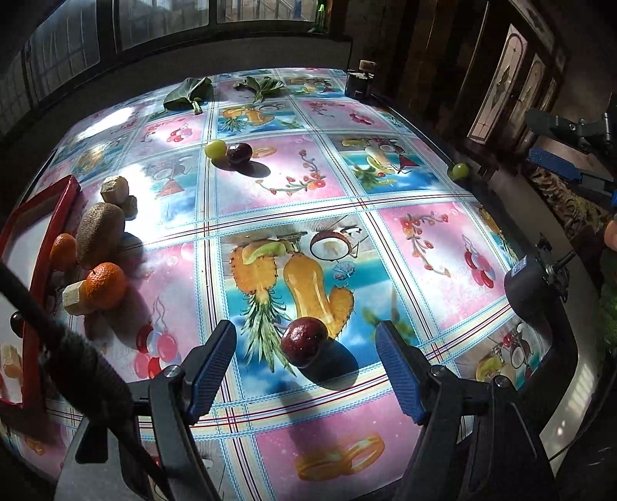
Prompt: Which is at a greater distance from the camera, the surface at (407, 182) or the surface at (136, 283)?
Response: the surface at (407, 182)

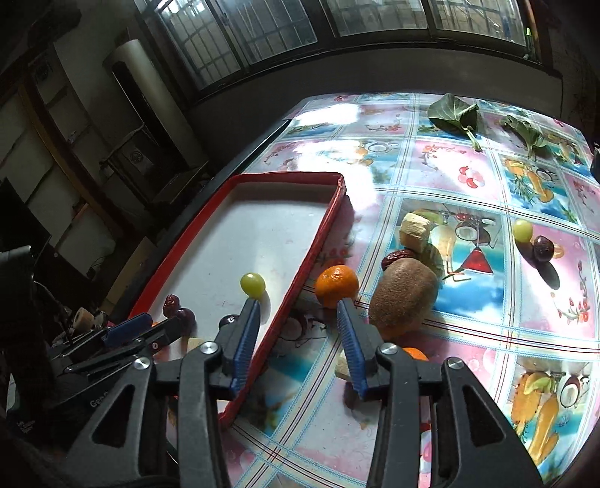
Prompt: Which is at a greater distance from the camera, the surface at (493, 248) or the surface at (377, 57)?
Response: the surface at (377, 57)

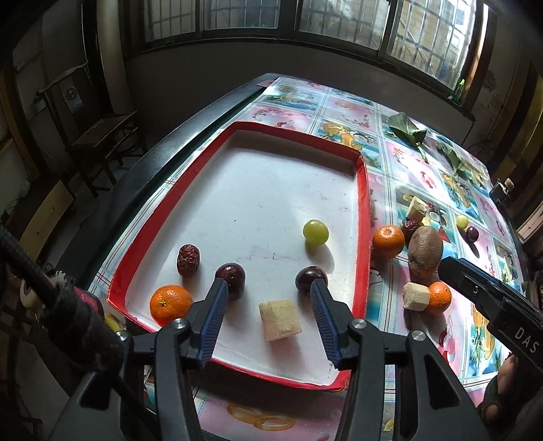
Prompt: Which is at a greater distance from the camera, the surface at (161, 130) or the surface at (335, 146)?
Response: the surface at (161, 130)

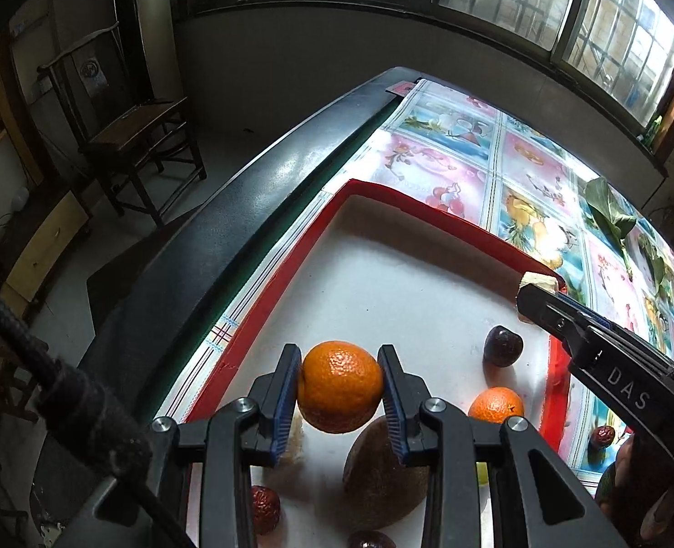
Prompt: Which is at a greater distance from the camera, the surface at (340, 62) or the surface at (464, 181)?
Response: the surface at (340, 62)

